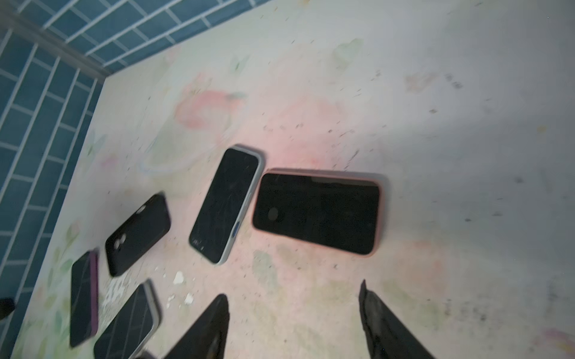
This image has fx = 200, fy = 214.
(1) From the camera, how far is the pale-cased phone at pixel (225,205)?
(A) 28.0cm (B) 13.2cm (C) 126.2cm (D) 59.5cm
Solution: A
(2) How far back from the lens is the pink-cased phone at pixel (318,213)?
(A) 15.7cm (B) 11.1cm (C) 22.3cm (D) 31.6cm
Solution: C
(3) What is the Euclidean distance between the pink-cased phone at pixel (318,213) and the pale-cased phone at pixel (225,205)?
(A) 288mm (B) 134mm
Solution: B
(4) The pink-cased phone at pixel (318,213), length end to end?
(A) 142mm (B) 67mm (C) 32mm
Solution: A
